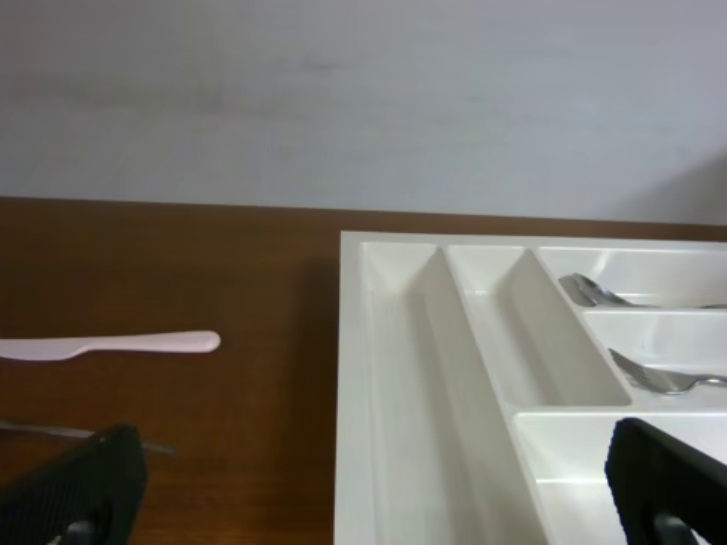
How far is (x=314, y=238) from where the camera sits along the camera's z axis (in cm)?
54.8

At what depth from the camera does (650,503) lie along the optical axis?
80 millimetres

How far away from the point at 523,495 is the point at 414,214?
1.423 feet

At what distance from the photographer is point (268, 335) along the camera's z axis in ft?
1.300

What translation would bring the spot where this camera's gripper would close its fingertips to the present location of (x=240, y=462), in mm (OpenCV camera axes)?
(-75, 78, 196)

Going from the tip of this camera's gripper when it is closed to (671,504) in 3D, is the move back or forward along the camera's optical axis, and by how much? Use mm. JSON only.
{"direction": "back", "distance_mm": 20}

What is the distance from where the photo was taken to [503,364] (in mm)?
383

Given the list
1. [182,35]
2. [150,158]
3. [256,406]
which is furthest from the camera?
[150,158]

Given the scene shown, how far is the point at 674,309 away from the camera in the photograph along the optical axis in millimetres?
369

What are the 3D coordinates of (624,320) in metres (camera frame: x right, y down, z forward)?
(0.201, 0.037, 0.370)

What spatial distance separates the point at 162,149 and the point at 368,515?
1.676 ft

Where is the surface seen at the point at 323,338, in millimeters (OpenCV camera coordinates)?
(-32, 53, 395)

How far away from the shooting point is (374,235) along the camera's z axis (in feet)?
1.483

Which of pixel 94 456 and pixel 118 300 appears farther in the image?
pixel 118 300

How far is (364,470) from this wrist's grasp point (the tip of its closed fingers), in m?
0.146

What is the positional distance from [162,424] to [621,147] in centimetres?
58.1

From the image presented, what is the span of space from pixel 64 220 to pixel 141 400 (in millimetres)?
326

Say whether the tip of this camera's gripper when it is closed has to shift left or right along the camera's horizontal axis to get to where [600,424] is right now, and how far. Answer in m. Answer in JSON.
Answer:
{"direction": "right", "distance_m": 0.132}

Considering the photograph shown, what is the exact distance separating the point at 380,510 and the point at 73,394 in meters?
0.217

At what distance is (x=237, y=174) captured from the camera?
602mm

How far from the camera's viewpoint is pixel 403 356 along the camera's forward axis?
1.307ft

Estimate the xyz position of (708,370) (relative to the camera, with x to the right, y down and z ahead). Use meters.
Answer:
(0.276, 0.078, 0.381)

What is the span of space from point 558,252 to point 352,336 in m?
0.235

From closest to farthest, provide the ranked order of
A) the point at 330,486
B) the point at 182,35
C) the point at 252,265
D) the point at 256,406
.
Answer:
the point at 330,486
the point at 256,406
the point at 252,265
the point at 182,35

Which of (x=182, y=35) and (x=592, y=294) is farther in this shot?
(x=182, y=35)

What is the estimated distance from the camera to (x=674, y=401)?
1.151 ft

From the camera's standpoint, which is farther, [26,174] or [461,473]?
[26,174]
